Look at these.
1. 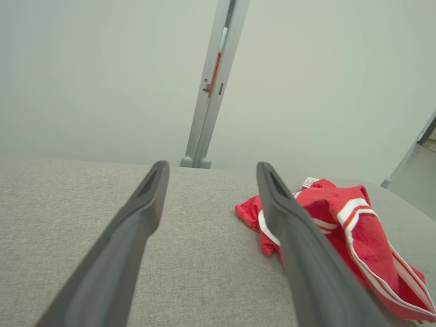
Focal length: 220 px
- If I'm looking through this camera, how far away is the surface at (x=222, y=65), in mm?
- about 636 mm
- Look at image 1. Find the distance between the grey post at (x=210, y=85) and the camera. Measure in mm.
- about 656 mm
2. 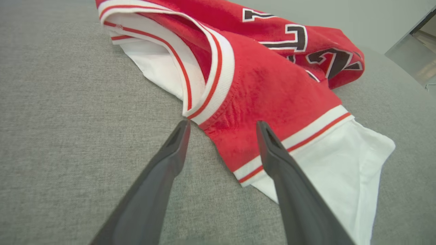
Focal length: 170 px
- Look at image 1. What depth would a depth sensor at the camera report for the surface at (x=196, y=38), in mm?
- about 580 mm
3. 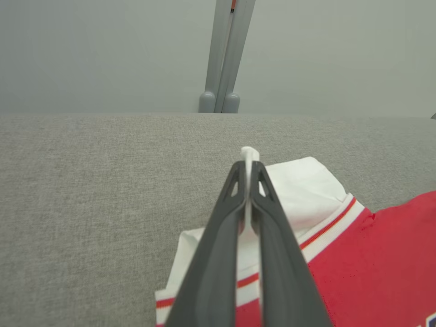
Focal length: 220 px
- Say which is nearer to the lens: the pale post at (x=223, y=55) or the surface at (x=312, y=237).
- the surface at (x=312, y=237)
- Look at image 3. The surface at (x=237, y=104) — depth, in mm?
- about 601 mm
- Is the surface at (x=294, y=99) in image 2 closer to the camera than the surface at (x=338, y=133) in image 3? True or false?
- true
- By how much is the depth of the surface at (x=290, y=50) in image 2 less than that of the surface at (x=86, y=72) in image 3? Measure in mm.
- 312 mm
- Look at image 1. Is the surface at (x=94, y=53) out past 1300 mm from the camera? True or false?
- false
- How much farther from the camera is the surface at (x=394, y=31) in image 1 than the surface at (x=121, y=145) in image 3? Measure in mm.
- 514 mm
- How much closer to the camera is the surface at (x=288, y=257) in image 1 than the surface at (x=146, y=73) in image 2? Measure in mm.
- 102 mm
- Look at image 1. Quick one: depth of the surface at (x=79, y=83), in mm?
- about 557 mm
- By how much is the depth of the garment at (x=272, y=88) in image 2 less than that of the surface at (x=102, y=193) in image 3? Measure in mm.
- 39 mm
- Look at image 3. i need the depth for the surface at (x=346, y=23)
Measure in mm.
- about 493 mm
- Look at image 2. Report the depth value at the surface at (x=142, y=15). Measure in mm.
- about 155 mm
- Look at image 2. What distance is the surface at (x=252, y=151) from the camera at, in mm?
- about 131 mm
